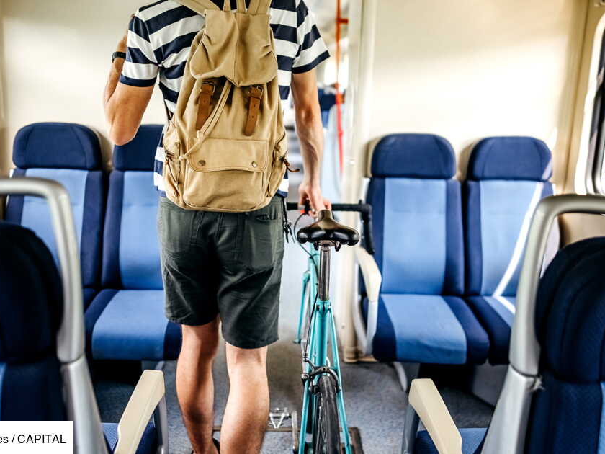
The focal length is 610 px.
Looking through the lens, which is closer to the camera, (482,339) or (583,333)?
(583,333)

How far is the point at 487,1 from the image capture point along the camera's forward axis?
280 cm

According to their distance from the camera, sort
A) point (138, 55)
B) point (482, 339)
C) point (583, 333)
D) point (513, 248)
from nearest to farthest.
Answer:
1. point (583, 333)
2. point (138, 55)
3. point (482, 339)
4. point (513, 248)

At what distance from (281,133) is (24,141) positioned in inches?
69.0

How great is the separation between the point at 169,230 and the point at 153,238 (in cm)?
123

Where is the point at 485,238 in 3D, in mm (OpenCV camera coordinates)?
(872, 53, 2893)

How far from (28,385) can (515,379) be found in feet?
2.69

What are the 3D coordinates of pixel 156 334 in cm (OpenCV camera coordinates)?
(-57, 42, 239)

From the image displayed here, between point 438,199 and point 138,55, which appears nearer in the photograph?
point 138,55

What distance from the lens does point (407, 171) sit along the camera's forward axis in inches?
111

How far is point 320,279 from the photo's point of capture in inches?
69.8

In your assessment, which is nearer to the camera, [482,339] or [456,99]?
[482,339]

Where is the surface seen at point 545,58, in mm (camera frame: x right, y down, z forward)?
(1163, -804, 2907)

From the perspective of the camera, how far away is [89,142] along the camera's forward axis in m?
2.87

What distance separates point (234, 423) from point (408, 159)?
1502 millimetres

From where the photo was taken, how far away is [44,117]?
2994mm

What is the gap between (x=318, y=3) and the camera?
18.5ft

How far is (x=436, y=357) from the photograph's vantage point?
2.44 m

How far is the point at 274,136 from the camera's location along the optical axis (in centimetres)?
158

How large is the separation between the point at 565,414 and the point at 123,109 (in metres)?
1.23

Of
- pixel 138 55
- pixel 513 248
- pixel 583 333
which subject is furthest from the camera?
pixel 513 248

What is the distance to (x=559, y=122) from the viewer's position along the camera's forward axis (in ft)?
9.82

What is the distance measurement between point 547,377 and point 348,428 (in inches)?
63.8
